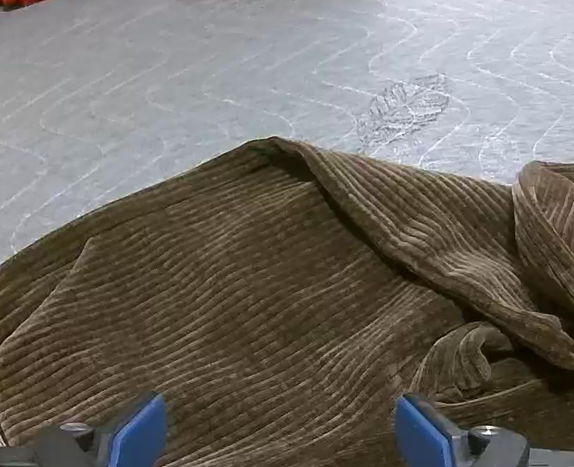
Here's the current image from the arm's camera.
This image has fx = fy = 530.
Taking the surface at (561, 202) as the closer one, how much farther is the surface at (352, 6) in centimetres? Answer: 27.8 centimetres
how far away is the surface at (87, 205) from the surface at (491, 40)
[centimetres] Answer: 44.2 centimetres
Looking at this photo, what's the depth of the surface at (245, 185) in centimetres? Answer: 36.3 centimetres
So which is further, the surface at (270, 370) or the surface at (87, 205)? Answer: the surface at (87, 205)
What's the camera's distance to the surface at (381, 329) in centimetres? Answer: 27.7 centimetres
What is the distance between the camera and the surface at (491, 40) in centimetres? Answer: 51.5 centimetres
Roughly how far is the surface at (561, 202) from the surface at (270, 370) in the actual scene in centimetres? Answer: 20.1 centimetres
